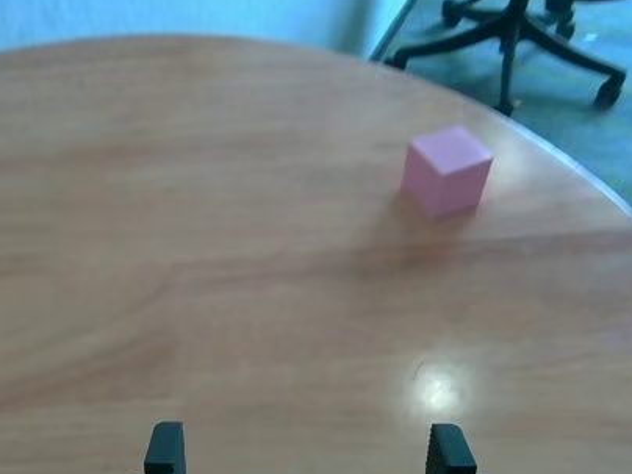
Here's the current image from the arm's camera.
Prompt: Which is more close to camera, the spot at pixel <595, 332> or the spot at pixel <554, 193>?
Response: Of the spot at pixel <595, 332> and the spot at pixel <554, 193>, nearest the camera position is the spot at pixel <595, 332>.

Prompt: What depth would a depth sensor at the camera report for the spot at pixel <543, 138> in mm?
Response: The estimated depth of the spot at pixel <543, 138> from the camera is 1658 millimetres.

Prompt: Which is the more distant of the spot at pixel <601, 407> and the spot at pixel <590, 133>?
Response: Seen from the camera, of the spot at pixel <601, 407> and the spot at pixel <590, 133> the further one is the spot at pixel <590, 133>.

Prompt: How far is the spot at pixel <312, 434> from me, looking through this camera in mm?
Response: In camera coordinates, the spot at pixel <312, 434> has a depth of 234 millimetres.

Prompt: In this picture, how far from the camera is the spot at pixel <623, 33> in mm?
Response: The spot at pixel <623, 33> sits 2052 millimetres from the camera.

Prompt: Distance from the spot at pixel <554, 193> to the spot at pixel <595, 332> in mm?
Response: The spot at pixel <595, 332> and the spot at pixel <554, 193> are 91 millimetres apart.

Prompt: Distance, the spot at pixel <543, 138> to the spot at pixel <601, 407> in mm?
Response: The real-world distance between the spot at pixel <543, 138> and the spot at pixel <601, 407> is approximately 1523 millimetres.

